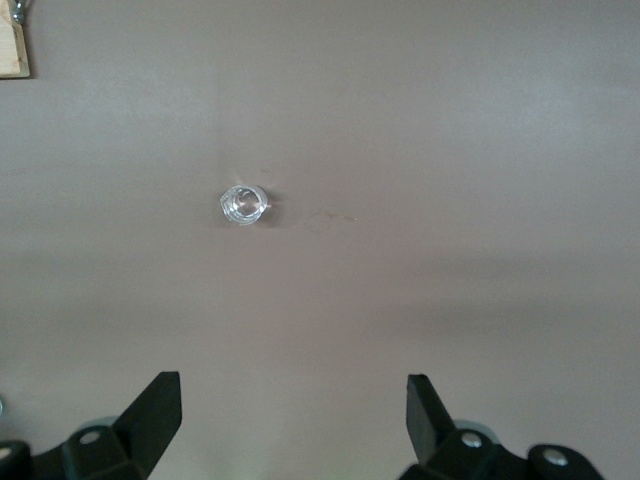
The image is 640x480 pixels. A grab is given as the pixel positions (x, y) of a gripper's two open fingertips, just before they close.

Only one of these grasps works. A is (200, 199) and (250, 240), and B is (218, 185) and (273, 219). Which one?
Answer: B

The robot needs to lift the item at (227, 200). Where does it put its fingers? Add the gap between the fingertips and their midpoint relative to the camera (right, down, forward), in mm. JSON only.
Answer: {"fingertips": [[231, 180], [258, 227]], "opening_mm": 73, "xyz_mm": [-104, -50, 519]}

